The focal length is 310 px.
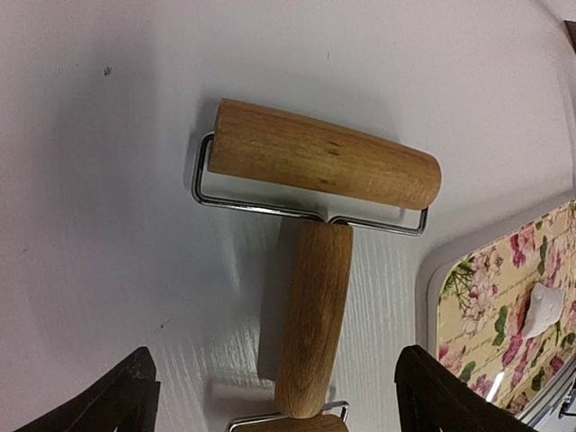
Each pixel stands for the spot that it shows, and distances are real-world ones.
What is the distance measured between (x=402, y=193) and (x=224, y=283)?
90 mm

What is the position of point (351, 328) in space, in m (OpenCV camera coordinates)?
(0.038, 0.063, 0.151)

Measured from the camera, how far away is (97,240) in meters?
0.118

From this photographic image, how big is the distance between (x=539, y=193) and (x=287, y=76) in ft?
0.817

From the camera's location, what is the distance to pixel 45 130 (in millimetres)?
109

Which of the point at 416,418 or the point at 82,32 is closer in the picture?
the point at 416,418

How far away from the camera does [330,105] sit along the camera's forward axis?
0.148 meters

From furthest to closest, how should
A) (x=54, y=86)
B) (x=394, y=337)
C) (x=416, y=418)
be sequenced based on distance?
(x=394, y=337) > (x=54, y=86) > (x=416, y=418)

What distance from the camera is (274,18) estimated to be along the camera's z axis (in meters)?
0.139

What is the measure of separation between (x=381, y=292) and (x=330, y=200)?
59 millimetres

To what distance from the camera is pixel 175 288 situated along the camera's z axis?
129mm

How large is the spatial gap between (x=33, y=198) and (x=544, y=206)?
0.378m

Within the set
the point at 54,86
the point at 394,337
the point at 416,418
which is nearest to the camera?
the point at 416,418

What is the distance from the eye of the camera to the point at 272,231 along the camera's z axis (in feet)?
0.461

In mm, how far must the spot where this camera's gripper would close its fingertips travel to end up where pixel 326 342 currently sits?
36

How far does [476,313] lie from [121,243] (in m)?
0.226

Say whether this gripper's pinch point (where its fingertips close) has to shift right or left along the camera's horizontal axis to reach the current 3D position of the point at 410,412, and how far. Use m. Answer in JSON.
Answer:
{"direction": "right", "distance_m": 0.040}

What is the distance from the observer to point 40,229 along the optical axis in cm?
11.0

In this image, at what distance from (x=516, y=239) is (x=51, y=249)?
0.306 m

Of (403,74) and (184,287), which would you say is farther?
(403,74)

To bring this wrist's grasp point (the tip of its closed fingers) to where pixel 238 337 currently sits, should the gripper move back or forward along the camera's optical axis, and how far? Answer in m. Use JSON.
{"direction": "forward", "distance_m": 0.043}

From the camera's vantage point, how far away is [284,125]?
0.368ft

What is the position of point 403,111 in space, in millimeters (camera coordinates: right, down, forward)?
(71, -57, 161)

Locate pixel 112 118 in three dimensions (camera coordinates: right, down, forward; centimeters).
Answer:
(-7.5, -4.1, 11.9)

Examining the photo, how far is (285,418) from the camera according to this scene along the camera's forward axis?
0.437 feet

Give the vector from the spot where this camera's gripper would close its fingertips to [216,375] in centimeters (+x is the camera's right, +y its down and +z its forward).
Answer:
(-3.2, 2.9, 4.0)
